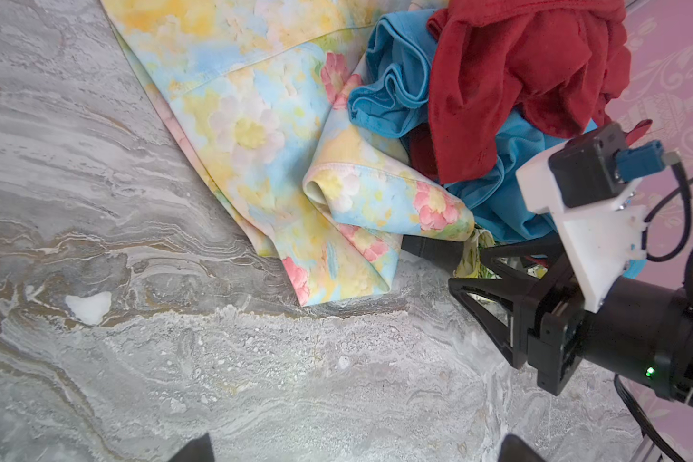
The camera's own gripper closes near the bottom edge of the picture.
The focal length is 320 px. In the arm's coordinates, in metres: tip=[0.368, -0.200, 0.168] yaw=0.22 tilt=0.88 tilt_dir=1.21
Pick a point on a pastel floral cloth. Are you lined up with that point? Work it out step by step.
Pastel floral cloth: at (246, 64)
Going straight down, the gripper lands at: (228, 398)
Error right in the picture ≈ -0.013 m, after correcting for the viewing angle (in raw pixels, the point is right of the landing spot)
Error up in the picture ≈ 0.221 m
Picture right, in the arm's axes = (cos(yaw), sin(yaw)) = (cos(0.22), sin(0.22)) = (0.976, 0.218)
Picture up, in the arm's axes = (-sin(yaw), cos(yaw)) = (-0.218, 0.976)
Move = error right * picture right + error up * picture up = -0.013 * (0.976, 0.218) + 0.221 * (-0.218, 0.976) = (-0.061, 0.213) m
New position = tip + move = (0.368, -0.200) + (-0.061, 0.213) = (0.307, 0.013) m
Length of the move = sqrt((-0.061)^2 + 0.213^2) = 0.222 m
Lined up (within 0.02 m)? 0.222 >= 0.02, so no
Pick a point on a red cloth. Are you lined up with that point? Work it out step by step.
Red cloth: at (531, 48)
Going straight down, the gripper lands at: (228, 398)
Error right in the picture ≈ 0.164 m
Error up in the picture ≈ 0.232 m
Picture right, in the arm's axes = (cos(yaw), sin(yaw)) = (cos(0.22), sin(0.22)) = (0.976, 0.218)
Picture up, in the arm's axes = (-sin(yaw), cos(yaw)) = (-0.218, 0.976)
Move = error right * picture right + error up * picture up = 0.164 * (0.976, 0.218) + 0.232 * (-0.218, 0.976) = (0.109, 0.262) m
New position = tip + move = (0.368, -0.200) + (0.109, 0.262) = (0.477, 0.062) m
Length of the move = sqrt(0.109^2 + 0.262^2) = 0.284 m
Lined up (within 0.02 m)? 0.284 >= 0.02, so no
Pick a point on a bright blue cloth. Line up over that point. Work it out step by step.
Bright blue cloth: at (389, 104)
Going straight down, the gripper lands at: (228, 398)
Error right in the picture ≈ 0.088 m
Error up in the picture ≈ 0.206 m
Picture right, in the arm's axes = (cos(yaw), sin(yaw)) = (cos(0.22), sin(0.22)) = (0.976, 0.218)
Picture up, in the arm's axes = (-sin(yaw), cos(yaw)) = (-0.218, 0.976)
Move = error right * picture right + error up * picture up = 0.088 * (0.976, 0.218) + 0.206 * (-0.218, 0.976) = (0.041, 0.220) m
New position = tip + move = (0.368, -0.200) + (0.041, 0.220) = (0.409, 0.020) m
Length of the move = sqrt(0.041^2 + 0.220^2) = 0.224 m
Lined up already (within 0.02 m)? 0.224 >= 0.02, so no
